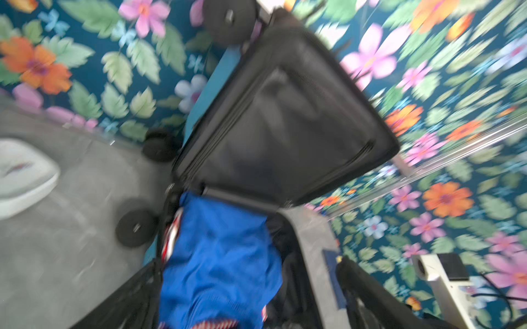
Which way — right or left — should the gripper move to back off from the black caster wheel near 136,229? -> right
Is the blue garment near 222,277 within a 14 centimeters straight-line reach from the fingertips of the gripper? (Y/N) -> N
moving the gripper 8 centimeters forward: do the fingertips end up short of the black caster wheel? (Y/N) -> Y
